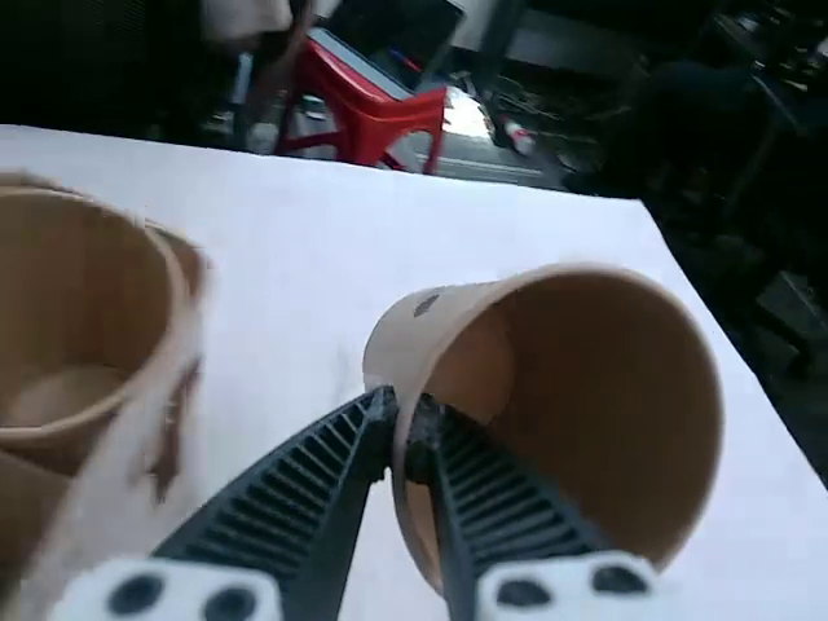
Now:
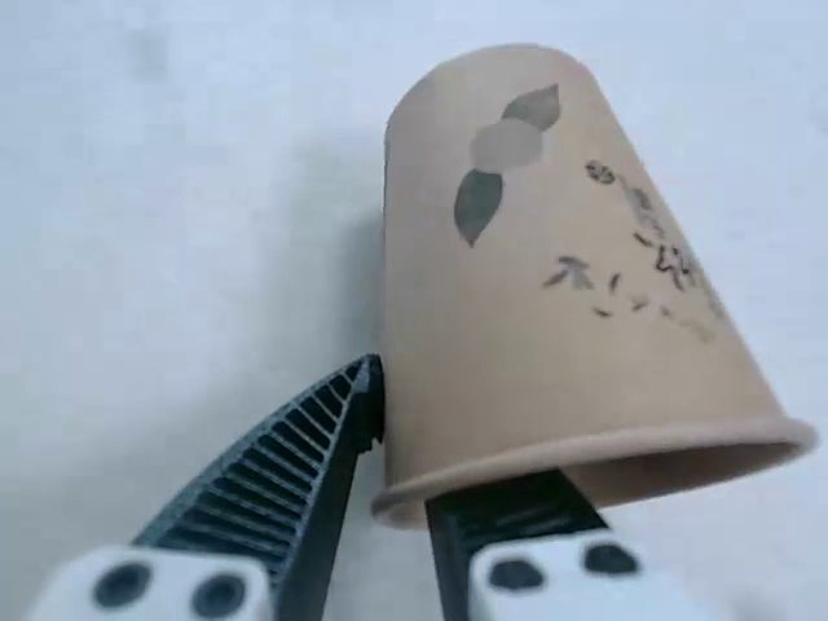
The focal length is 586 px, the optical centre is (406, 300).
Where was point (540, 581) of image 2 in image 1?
on the gripper
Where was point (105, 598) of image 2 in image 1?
on the gripper
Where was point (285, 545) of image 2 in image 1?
on the gripper
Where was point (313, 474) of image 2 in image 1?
on the gripper
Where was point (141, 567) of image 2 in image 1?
on the gripper
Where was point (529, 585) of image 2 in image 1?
on the gripper
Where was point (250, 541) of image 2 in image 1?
on the gripper
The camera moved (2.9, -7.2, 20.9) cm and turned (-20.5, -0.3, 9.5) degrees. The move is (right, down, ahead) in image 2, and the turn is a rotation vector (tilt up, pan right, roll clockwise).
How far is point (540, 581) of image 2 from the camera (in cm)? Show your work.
Match in image 1: it moves with the camera, so can't triangulate
Depth ~ 7.7 cm
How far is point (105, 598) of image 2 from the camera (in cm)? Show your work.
Match in image 1: it moves with the camera, so can't triangulate
Depth ~ 7.3 cm
